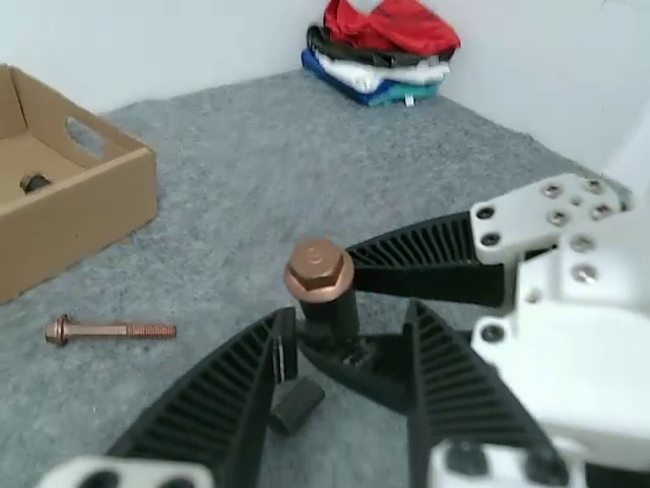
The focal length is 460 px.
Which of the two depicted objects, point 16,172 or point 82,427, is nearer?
point 82,427

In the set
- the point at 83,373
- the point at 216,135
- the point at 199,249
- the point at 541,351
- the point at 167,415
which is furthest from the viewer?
the point at 216,135

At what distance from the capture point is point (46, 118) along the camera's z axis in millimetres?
407

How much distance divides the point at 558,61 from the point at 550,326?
23.27 inches

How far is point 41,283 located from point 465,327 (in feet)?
1.03

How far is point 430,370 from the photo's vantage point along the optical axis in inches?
3.71

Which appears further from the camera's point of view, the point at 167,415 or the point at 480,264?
the point at 480,264

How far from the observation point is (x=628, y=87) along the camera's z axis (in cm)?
54.9

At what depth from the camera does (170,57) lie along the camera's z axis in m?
0.53

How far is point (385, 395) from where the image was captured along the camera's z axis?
0.436 ft

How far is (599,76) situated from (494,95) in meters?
0.14

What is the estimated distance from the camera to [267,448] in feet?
0.87

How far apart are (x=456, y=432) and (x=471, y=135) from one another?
0.59 meters

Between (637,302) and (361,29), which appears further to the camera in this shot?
(361,29)

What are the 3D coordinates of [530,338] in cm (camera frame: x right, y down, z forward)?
(5.1, 2.3, 11.3)

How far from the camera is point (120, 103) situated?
1.696 ft

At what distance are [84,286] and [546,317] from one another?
30.9 cm

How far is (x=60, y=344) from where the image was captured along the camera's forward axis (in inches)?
11.11

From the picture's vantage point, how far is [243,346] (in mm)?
113

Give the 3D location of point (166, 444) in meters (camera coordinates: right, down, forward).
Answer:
(-0.029, 0.037, 0.084)

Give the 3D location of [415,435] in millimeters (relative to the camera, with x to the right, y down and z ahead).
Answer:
(17, 35, 84)

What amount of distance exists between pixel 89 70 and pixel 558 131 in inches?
22.86

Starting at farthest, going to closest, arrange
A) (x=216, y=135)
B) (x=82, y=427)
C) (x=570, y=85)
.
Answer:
(x=570, y=85)
(x=216, y=135)
(x=82, y=427)
